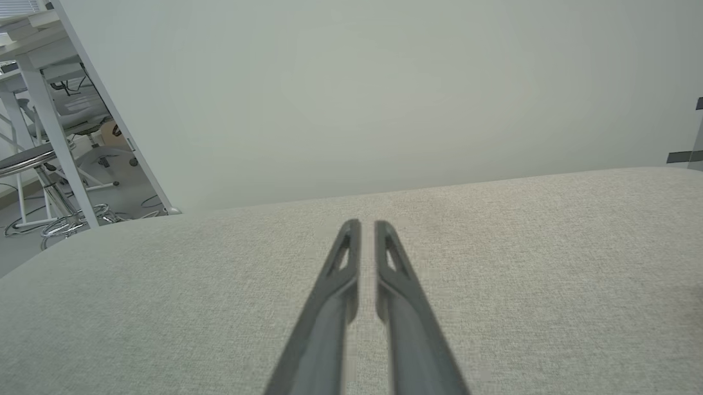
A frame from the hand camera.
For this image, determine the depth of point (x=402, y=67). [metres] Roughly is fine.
about 0.57 m
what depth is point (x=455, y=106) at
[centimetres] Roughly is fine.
about 58 cm
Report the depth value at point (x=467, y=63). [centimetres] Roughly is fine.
about 54 cm
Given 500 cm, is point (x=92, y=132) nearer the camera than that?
yes
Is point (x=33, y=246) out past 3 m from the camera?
no
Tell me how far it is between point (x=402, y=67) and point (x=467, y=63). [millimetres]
about 111 mm
